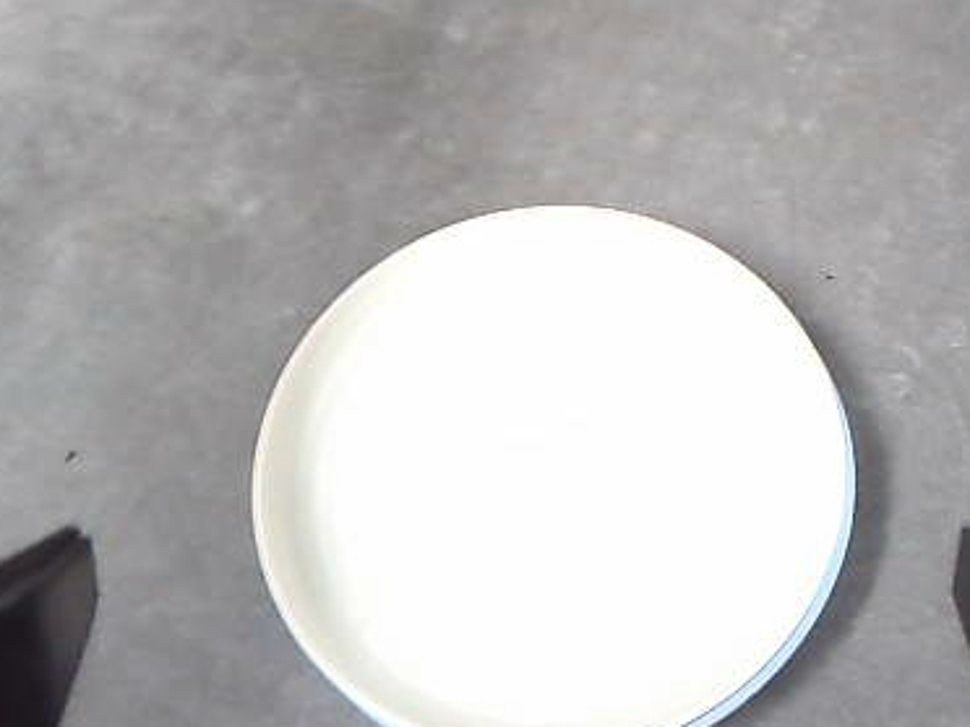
Camera distance of the white plate? About 16.7 in
Ignore everything else; how wide is the white plate? About 7.9 in
